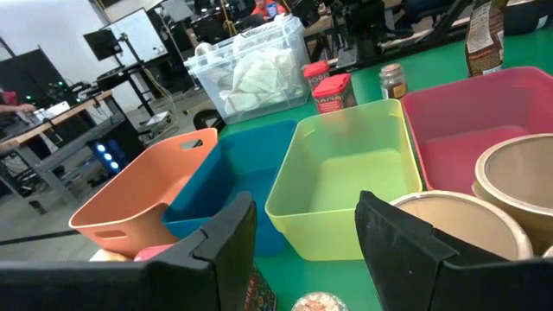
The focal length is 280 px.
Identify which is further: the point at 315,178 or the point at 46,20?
the point at 46,20

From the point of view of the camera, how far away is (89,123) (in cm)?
416.2

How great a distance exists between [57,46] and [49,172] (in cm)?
235.0

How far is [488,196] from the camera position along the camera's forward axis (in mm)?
172

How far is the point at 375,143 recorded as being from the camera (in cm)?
41.2

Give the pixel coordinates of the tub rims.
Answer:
[510,187]

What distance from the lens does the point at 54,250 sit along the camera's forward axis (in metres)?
2.710

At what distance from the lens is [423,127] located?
376 millimetres

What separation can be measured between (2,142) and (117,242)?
396.7 centimetres

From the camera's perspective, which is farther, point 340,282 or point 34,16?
point 34,16

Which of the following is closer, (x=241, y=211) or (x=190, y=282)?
(x=190, y=282)

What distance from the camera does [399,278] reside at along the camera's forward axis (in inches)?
2.89

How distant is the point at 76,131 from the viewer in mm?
3982

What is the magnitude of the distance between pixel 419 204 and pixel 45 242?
3.831 m

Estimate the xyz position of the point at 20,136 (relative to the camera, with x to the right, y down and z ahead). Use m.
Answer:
(-2.937, -0.245, 3.148)

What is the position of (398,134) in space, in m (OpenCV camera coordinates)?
(0.164, -0.033, 0.384)

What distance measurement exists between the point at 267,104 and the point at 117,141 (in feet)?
13.035

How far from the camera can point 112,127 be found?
399.1 cm
